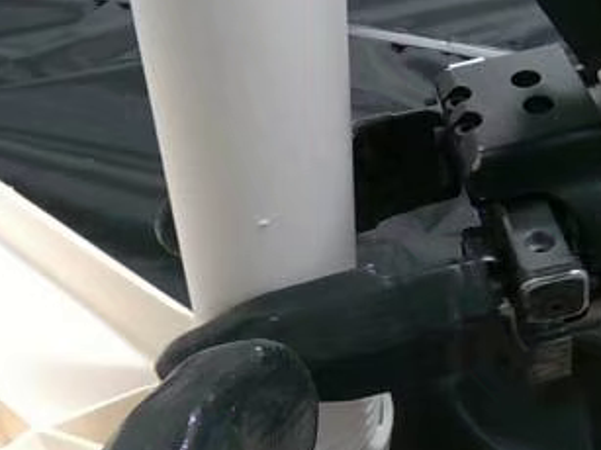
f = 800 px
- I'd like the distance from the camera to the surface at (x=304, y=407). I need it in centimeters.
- About 9.9 cm.
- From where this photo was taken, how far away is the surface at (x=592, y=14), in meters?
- About 0.124 m.
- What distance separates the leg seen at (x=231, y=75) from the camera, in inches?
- About 5.8 in.
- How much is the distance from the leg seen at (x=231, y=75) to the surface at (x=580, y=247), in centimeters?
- About 7.2 cm.
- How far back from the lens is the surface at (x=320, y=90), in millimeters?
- About 150 mm.
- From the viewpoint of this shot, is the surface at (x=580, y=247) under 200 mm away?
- Yes.
